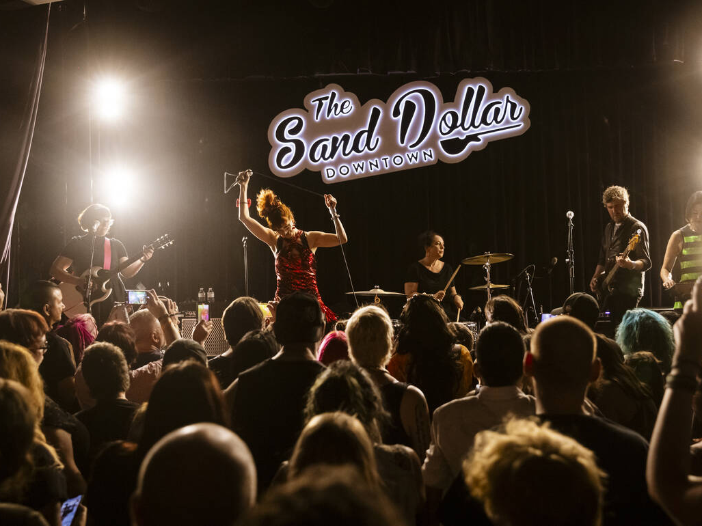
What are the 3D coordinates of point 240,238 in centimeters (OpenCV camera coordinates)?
(-190, -43, 1145)

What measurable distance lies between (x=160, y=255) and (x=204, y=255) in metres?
0.75

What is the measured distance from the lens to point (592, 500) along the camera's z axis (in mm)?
1155

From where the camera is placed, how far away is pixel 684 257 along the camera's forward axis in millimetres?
6732

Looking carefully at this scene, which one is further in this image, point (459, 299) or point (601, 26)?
point (601, 26)

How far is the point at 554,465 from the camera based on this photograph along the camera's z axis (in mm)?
1169

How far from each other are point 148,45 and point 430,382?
9.15 m

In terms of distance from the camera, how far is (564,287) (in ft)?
35.5

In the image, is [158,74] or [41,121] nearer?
[41,121]

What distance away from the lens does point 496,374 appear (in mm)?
2304

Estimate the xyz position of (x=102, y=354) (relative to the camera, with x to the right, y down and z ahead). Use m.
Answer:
(-1.05, 0.38, 2.80)

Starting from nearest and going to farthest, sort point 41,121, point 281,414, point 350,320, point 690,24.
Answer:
point 281,414 < point 350,320 < point 41,121 < point 690,24

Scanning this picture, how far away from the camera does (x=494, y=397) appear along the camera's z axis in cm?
229

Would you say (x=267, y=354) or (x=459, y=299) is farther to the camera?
(x=459, y=299)

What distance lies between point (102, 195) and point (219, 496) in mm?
9902

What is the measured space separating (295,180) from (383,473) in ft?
31.7

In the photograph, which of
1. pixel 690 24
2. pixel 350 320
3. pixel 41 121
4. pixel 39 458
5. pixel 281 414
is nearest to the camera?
pixel 39 458

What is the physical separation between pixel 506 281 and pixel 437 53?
3.81 m

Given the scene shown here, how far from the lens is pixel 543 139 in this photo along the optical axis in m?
11.0

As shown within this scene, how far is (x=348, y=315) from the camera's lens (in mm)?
8735

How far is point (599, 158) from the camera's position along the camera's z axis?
36.0ft

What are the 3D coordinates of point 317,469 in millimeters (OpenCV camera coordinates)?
(-46, 284, 908)

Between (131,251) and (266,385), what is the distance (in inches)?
369
